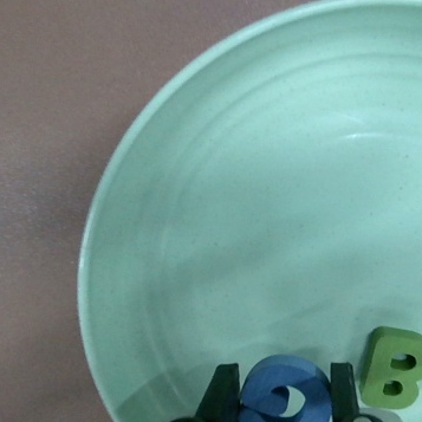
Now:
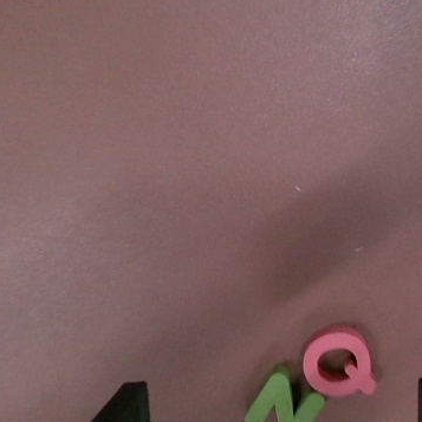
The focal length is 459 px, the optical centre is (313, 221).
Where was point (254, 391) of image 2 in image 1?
out of view
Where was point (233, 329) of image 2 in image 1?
out of view
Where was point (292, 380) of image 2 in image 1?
out of view
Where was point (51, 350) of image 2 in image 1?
out of view
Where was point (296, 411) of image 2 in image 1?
out of view
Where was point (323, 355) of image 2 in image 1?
out of view
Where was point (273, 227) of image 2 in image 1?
out of view
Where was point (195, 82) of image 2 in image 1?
out of view
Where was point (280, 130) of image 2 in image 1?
out of view
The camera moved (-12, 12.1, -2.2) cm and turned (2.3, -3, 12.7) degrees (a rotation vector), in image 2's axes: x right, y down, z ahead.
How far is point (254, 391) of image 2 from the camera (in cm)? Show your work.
Same point in image 1: out of view, so can't triangulate
Depth by eye ≈ 22.4 cm
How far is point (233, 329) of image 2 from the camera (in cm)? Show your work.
Same point in image 1: out of view, so can't triangulate
Depth by eye ≈ 21.8 cm
